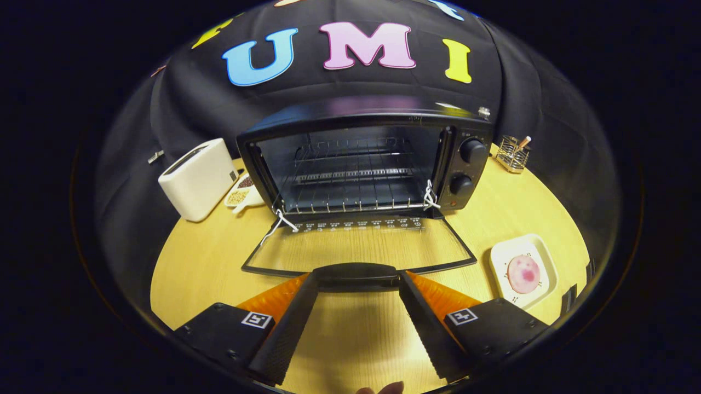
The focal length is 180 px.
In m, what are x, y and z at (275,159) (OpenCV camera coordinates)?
(-0.127, -0.081, 0.257)

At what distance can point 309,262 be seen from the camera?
25.2 centimetres

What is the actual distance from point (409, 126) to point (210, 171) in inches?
17.45

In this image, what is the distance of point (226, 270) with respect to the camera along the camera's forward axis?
240 millimetres

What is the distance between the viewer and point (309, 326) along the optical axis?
6.87 inches

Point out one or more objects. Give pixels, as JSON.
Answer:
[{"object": "wire rack", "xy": [350, 191]}, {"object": "door handle", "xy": [357, 275]}, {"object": "bench", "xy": [202, 268]}, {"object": "toaster oven", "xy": [364, 164]}, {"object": "food", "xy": [523, 273]}]

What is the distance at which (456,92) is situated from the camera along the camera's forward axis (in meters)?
0.55

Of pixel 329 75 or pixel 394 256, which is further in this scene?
pixel 329 75

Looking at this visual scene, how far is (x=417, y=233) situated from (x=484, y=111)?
38.2cm

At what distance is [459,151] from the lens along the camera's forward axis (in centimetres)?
20.3

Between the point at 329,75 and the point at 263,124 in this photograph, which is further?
the point at 329,75

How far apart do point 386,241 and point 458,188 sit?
145mm

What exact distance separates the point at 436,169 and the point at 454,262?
0.16 meters

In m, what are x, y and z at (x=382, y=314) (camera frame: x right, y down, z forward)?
(0.034, 0.160, 0.184)

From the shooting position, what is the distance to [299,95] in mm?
542

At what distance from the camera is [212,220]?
34.2cm

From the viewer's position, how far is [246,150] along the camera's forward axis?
0.636 feet
